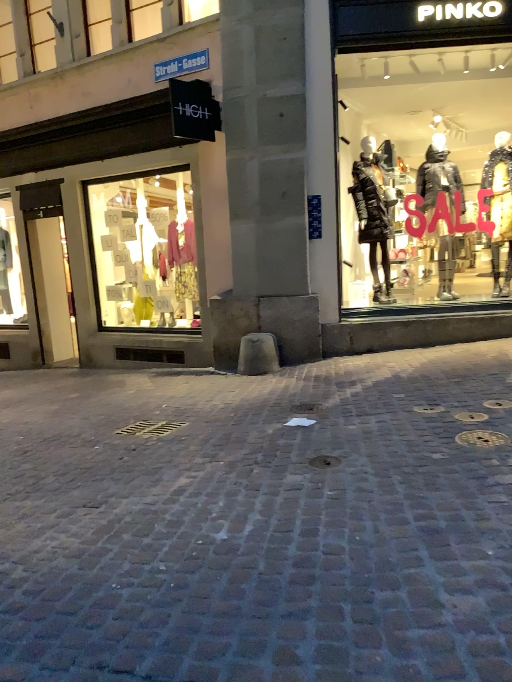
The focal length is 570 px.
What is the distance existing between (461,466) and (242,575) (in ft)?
4.54

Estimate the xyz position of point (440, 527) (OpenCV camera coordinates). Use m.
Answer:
(0.75, 0.79, 2.29)

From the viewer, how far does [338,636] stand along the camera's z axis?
170 cm

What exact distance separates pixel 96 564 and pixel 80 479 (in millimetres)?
1102

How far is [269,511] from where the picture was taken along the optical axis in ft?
8.60

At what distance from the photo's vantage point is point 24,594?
2.09 metres

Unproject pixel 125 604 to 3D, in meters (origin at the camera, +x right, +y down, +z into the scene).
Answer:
(-0.45, 0.94, 1.96)

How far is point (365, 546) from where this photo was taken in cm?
221

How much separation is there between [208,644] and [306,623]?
0.31 meters

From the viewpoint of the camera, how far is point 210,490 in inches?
116

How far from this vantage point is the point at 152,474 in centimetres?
327

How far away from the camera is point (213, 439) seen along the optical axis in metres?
3.81

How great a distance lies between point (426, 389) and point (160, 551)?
277 centimetres

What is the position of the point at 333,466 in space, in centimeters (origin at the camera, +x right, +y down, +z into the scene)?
(43, 73, 311)

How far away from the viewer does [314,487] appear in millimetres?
2846

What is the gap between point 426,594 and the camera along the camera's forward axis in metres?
1.86
